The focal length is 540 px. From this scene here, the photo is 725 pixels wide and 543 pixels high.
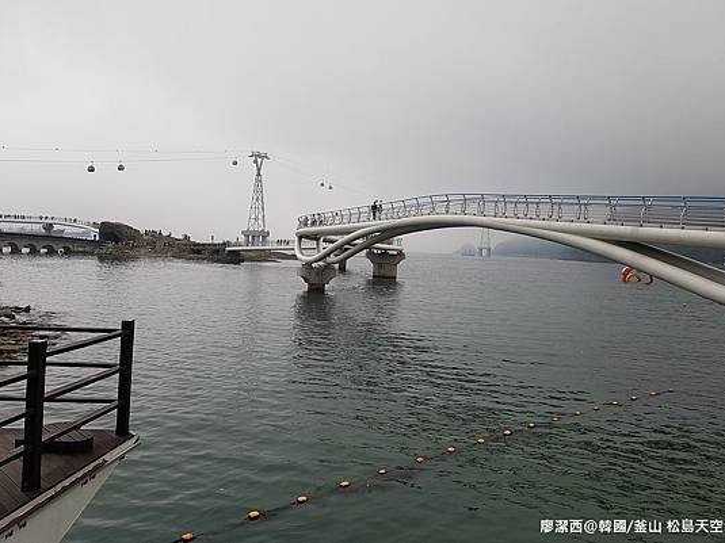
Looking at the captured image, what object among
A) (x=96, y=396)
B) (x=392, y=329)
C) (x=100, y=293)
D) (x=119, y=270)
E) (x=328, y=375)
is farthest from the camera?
(x=119, y=270)

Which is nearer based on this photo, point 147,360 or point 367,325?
point 147,360

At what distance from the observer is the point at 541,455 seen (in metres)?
11.9

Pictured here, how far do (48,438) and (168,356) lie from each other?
55.8 ft

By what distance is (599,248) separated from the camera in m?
23.2

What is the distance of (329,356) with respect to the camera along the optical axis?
74.9 ft

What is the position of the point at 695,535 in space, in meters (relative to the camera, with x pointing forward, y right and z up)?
(8.72, 5.36, -4.25)

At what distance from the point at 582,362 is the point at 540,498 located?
15697 millimetres

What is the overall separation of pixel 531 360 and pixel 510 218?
807cm

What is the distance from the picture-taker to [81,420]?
5107 millimetres

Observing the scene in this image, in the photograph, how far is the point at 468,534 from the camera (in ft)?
27.4

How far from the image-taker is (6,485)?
4.54 meters

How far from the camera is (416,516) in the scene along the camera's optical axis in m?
8.77

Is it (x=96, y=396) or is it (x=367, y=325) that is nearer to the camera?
(x=96, y=396)

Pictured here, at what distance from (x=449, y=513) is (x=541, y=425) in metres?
6.09

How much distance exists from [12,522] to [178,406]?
34.3 feet

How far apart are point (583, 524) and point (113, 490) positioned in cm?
780

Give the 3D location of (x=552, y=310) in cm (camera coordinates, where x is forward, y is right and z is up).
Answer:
(4778, 1671, -347)

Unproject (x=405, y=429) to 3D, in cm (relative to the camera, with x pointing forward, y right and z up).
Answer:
(1328, 106, -389)

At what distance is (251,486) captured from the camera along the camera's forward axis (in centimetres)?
949

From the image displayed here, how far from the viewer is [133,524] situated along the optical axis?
8.00 metres

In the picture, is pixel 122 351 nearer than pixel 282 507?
Yes

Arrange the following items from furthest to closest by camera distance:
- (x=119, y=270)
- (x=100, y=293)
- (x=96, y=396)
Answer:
(x=119, y=270)
(x=100, y=293)
(x=96, y=396)
